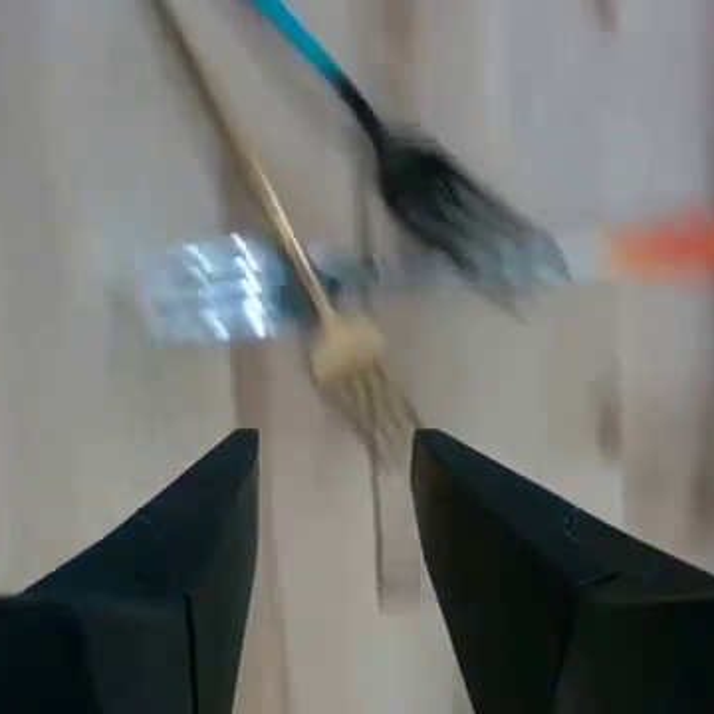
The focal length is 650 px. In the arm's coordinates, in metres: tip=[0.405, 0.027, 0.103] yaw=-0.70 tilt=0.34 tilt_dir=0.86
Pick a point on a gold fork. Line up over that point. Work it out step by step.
Gold fork: pixel (342, 357)
Where the gripper would land: (320, 402)
Error right in the image ≈ 0.007 m
Error up in the image ≈ 0.015 m
Image right, in the arm's axes = (cos(yaw), sin(yaw)) = (cos(-0.70), sin(-0.70)) = (0.765, -0.644)
Image up, in the arm's axes = (-sin(yaw), cos(yaw)) = (0.644, 0.765)
Move = error right × image right + error up × image up = 0.007 × (0.765, -0.644) + 0.015 × (0.644, 0.765) = (0.015, 0.007) m
Goal = tip + move = (0.405, 0.027) + (0.015, 0.007) = (0.420, 0.034) m
Length of the move = √(0.015² + 0.007²) = 0.017 m
Lined up before the move (within 0.02 m)? 0.017 < 0.02, so yes
